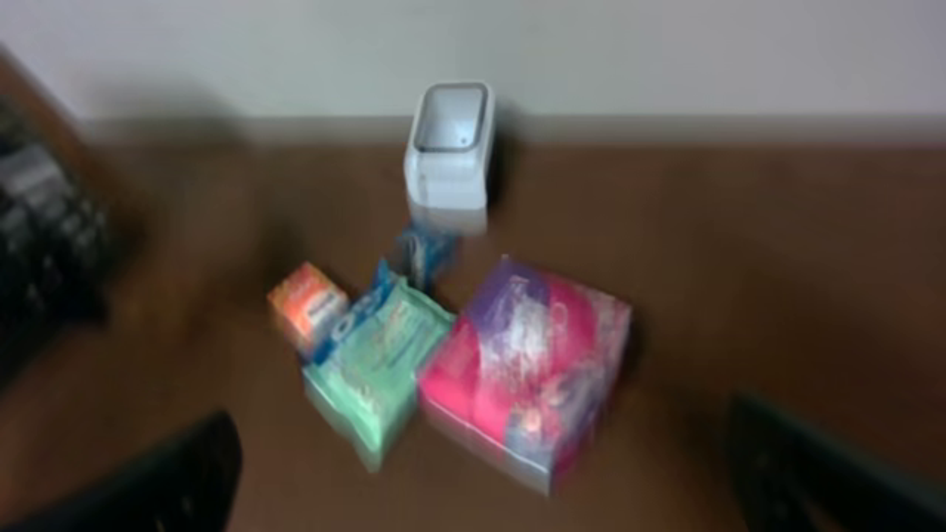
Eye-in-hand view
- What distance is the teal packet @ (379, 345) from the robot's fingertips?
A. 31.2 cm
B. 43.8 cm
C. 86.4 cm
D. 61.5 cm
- A
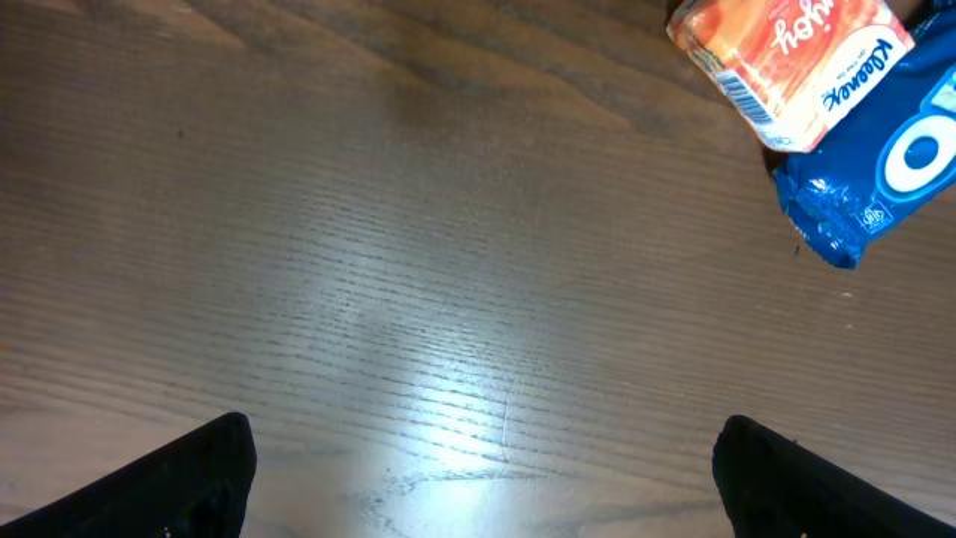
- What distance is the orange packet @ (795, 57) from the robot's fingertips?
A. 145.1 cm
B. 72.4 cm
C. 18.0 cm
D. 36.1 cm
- C
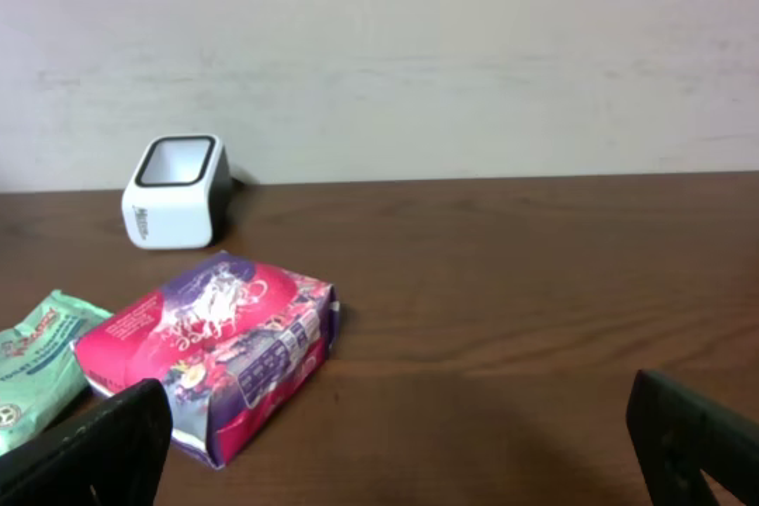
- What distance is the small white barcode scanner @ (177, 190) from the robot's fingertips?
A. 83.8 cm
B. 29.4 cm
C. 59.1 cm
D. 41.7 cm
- D
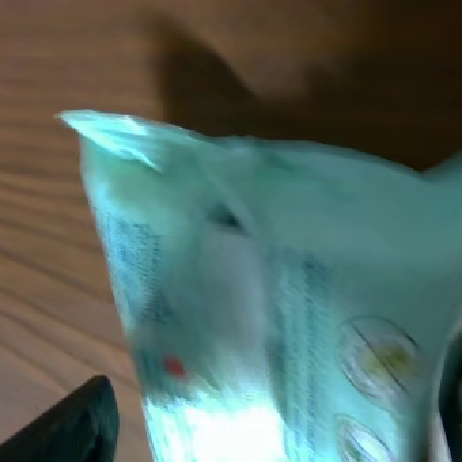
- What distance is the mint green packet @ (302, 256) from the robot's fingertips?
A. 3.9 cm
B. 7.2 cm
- A
